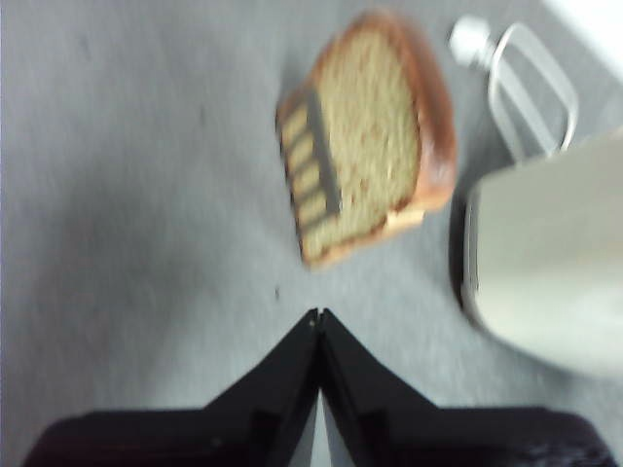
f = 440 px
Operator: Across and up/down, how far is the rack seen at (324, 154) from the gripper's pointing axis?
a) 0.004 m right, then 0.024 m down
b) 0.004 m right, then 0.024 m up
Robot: b
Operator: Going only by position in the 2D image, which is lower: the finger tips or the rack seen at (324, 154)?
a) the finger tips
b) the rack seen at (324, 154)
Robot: a
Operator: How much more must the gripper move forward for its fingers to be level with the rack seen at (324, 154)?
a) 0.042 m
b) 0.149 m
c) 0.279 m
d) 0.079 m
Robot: b
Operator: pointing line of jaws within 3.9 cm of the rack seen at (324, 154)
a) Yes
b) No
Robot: a
